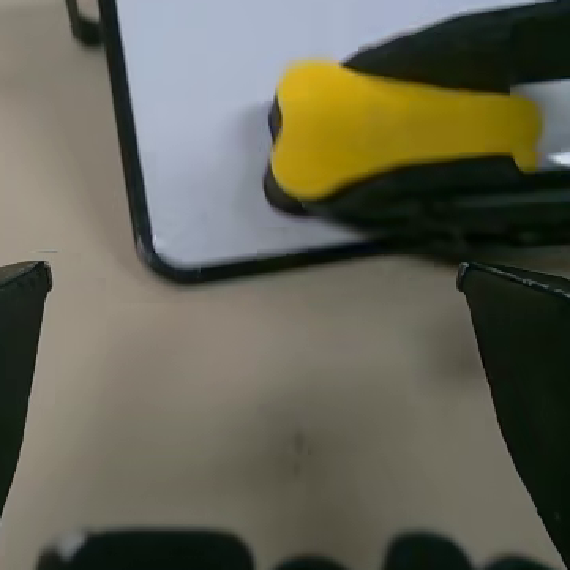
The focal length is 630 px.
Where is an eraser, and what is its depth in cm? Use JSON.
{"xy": [395, 131], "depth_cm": 15.0}
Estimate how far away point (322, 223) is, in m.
0.169
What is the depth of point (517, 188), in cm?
13.5
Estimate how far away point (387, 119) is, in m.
0.151
